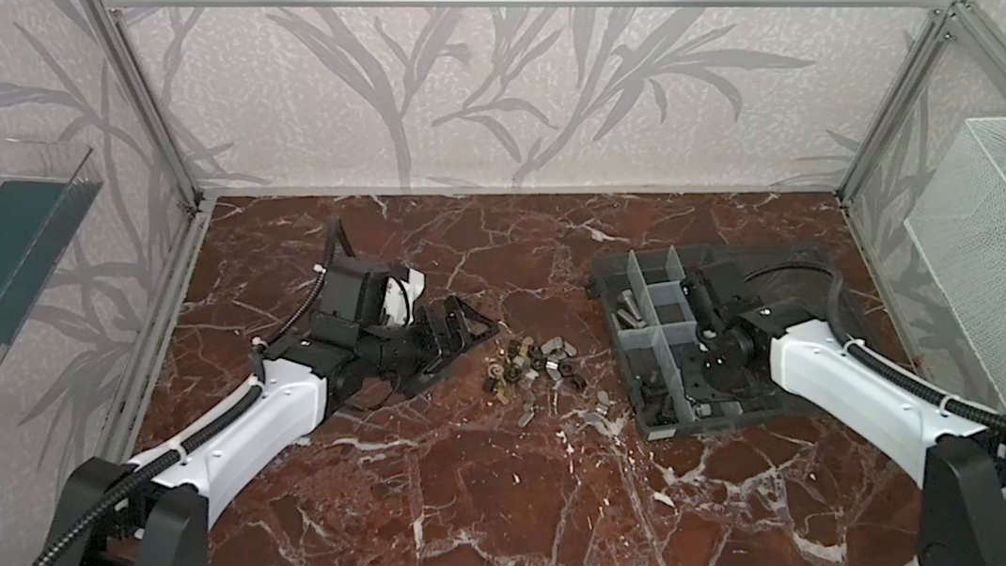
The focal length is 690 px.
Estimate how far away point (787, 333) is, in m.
0.630
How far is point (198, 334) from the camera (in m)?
1.053
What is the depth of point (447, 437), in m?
0.946
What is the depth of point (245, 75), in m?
1.096
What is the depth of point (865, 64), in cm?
109.2
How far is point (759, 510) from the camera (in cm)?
88.4
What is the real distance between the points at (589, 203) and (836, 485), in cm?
57.8
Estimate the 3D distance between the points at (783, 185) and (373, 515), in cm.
92.4
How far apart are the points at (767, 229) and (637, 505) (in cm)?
55.8
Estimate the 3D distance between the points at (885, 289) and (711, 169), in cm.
35.2
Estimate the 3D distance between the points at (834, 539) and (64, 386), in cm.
101.7
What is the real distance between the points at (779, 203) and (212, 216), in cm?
100.5
